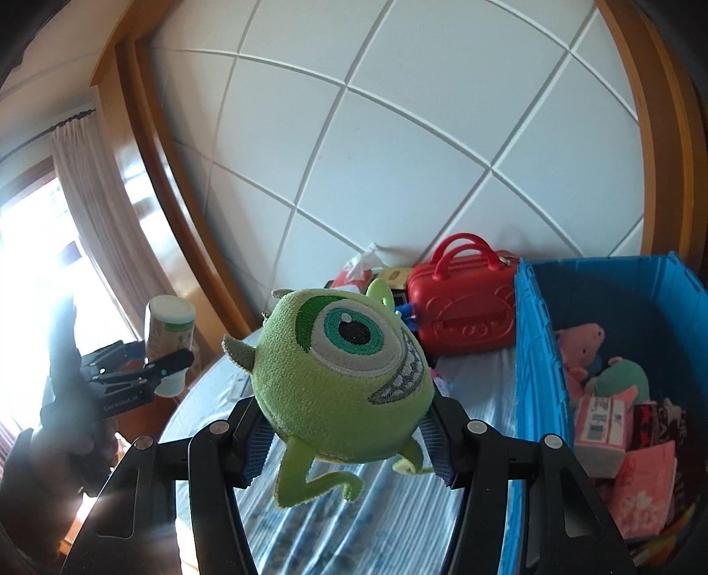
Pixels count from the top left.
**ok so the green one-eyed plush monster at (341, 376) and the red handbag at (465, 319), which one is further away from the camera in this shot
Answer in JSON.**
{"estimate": "red handbag"}

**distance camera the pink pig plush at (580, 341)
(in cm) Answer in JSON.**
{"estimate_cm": 37}

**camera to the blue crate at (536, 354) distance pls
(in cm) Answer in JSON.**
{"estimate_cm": 27}

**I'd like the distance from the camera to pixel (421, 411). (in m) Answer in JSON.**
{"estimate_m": 0.09}

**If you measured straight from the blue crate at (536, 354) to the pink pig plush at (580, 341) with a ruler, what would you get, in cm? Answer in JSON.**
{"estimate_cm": 22}

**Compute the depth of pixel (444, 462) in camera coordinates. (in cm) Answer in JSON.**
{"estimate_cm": 7}

